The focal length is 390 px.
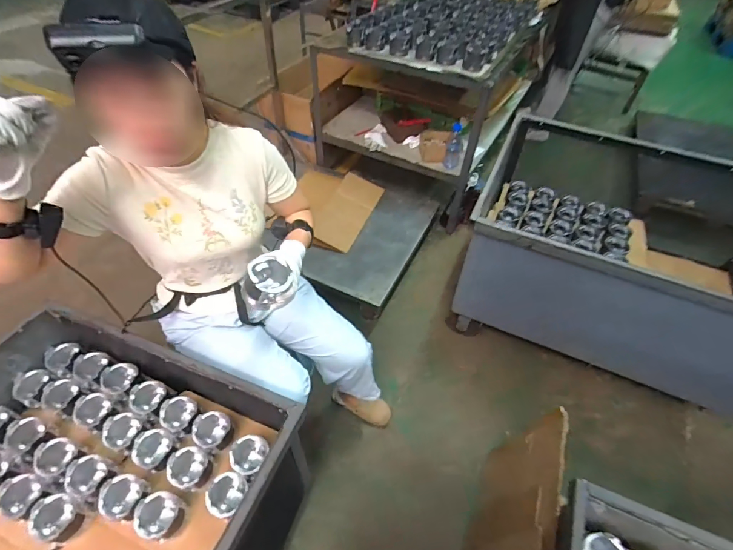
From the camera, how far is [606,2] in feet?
6.27

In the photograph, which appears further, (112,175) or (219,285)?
(219,285)

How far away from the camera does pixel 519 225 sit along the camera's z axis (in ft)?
4.99

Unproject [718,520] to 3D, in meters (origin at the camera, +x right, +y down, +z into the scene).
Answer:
(1.214, 0.848, 1.339)

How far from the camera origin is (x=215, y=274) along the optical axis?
0.92 meters

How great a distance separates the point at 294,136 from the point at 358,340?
1.42 metres

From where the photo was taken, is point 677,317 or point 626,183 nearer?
point 677,317

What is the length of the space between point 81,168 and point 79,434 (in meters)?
0.66

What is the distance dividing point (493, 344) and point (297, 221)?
1180mm

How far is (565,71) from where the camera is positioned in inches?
82.02

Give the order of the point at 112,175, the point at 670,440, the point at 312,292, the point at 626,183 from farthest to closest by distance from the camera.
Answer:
the point at 626,183 > the point at 670,440 > the point at 312,292 > the point at 112,175

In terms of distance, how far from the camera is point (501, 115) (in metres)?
2.13

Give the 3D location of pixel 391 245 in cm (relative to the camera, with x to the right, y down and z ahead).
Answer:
(10.9, -13.1, 172.6)

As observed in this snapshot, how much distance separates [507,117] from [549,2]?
23.11 inches

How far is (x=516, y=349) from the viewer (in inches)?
67.50

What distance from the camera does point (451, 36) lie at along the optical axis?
5.172ft

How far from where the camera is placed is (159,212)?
0.76 m

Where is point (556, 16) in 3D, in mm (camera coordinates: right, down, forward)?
(1052, -1435, 2148)

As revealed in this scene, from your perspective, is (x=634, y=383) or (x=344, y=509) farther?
(x=634, y=383)

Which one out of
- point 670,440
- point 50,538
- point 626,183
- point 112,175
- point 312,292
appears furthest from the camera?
point 626,183

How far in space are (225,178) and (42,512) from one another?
766 mm

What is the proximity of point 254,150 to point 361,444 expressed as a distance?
105.5 cm

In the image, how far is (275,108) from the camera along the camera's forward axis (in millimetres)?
1991
